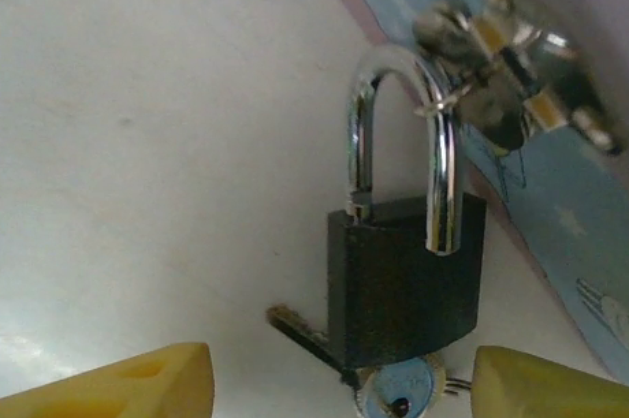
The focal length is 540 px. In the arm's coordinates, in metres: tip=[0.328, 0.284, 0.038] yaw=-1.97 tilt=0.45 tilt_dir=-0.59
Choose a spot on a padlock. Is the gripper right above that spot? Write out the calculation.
Padlock: pixel (398, 288)
Going straight down, the gripper lands at: (343, 361)
Gap right in the picture ≈ 0.009 m
Gap up in the picture ≈ 0.014 m
Picture right, in the arm's axes = (cos(yaw), sin(yaw)) = (cos(-1.97), sin(-1.97)) = (-0.389, -0.921)
Picture up, in the arm's axes = (-sin(yaw), cos(yaw)) = (0.921, -0.389)
Move = gap right * picture right + gap up * picture up = 0.009 * (-0.389, -0.921) + 0.014 * (0.921, -0.389) = (0.009, -0.014) m
Target = tip + move = (0.328, 0.284) + (0.009, -0.014) = (0.337, 0.270) m
Length of the move = sqrt(0.009^2 + (-0.014)^2) = 0.017 m
Lined up (within 0.02 m)? 0.017 < 0.02, so yes
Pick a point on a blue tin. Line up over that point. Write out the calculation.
Blue tin: pixel (587, 220)
Going straight down, the gripper lands at: (343, 361)
Gap right in the picture ≈ 0.030 m
Gap up in the picture ≈ 0.029 m
Picture right, in the arm's axes = (cos(yaw), sin(yaw)) = (cos(-1.97), sin(-1.97)) = (-0.389, -0.921)
Picture up, in the arm's axes = (-sin(yaw), cos(yaw)) = (0.921, -0.389)
Move = gap right * picture right + gap up * picture up = 0.030 * (-0.389, -0.921) + 0.029 * (0.921, -0.389) = (0.015, -0.039) m
Target = tip + move = (0.328, 0.284) + (0.015, -0.039) = (0.343, 0.245) m
Length of the move = sqrt(0.015^2 + (-0.039)^2) = 0.042 m
Lined up already (within 0.02 m)? 0.042 >= 0.02, so no
